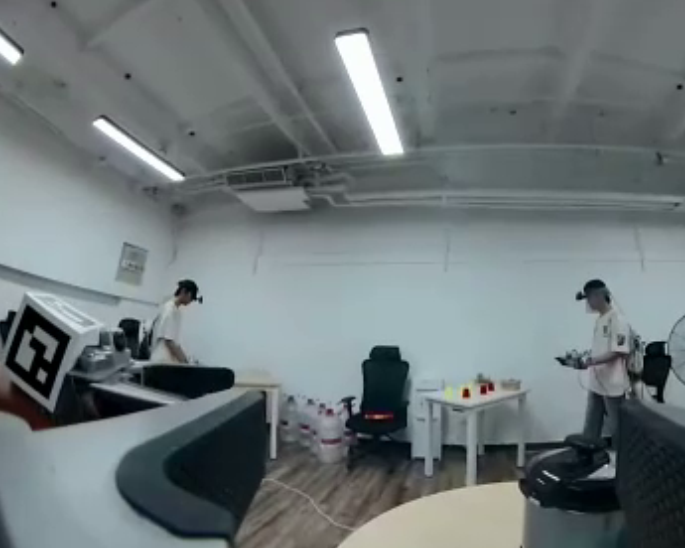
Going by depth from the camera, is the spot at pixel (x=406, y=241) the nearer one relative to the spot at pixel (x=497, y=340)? Nope.
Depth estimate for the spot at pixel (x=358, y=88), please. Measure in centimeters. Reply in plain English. The spot at pixel (x=358, y=88) lies at roughly 191 centimetres from the camera.
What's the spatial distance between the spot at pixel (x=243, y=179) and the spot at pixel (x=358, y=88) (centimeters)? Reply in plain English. Measured point to point, the spot at pixel (x=243, y=179) and the spot at pixel (x=358, y=88) are 247 centimetres apart.
